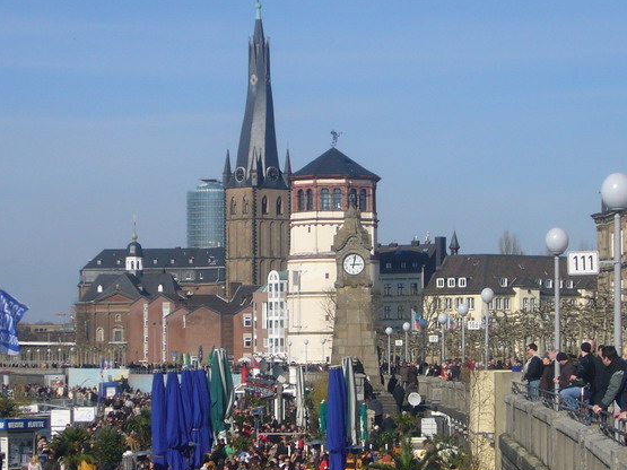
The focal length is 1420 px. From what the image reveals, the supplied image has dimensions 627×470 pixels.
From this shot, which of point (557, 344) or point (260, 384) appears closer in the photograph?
point (557, 344)

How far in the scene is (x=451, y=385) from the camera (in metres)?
50.0

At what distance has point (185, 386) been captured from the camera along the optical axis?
3113cm

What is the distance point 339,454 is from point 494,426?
5.50 meters

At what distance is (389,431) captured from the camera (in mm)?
43000

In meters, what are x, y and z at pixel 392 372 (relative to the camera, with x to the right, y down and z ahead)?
(4.24, 7.36, 76.08)

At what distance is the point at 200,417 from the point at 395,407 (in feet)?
109

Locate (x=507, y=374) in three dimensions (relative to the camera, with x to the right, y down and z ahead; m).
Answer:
(4.79, 3.44, 34.87)

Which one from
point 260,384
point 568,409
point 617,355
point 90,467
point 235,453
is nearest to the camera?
point 617,355

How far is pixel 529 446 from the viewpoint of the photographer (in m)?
24.6

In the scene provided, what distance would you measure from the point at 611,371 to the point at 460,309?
35905mm

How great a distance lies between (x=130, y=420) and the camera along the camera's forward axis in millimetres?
54934

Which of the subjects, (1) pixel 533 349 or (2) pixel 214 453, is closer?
(1) pixel 533 349

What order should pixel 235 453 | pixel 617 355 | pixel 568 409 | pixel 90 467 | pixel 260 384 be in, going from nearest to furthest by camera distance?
pixel 617 355
pixel 568 409
pixel 90 467
pixel 235 453
pixel 260 384

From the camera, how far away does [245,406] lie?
63.0 metres

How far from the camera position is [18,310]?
140 ft

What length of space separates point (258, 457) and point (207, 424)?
10.9ft

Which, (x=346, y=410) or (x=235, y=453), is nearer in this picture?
(x=346, y=410)

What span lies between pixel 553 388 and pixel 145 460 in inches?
746

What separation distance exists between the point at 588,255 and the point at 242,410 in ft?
129

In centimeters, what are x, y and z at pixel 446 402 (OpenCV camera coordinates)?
(479, 603, 5084)

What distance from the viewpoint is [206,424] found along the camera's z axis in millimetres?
31691

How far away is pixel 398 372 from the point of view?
75389mm
